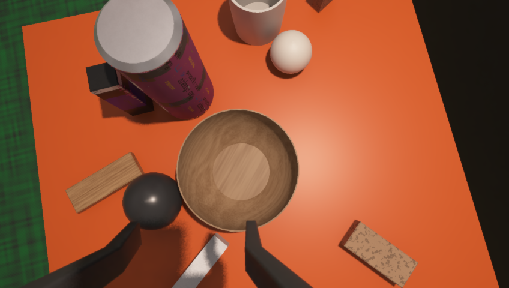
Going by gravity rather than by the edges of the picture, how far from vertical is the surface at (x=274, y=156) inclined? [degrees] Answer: 42 deg
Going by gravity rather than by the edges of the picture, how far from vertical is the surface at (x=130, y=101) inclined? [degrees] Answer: 0 deg
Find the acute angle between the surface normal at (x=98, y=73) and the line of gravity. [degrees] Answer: 0 deg
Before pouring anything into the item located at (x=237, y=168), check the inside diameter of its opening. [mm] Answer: 98 mm
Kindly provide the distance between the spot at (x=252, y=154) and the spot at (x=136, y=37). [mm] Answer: 155 mm
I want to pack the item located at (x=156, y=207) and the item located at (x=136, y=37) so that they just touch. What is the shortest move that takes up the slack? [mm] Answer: 55 mm
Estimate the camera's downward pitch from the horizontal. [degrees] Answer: 82 deg
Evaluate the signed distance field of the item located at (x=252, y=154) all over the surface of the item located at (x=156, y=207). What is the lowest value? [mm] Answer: 8 mm
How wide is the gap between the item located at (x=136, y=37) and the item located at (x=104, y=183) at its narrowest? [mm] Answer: 52 mm
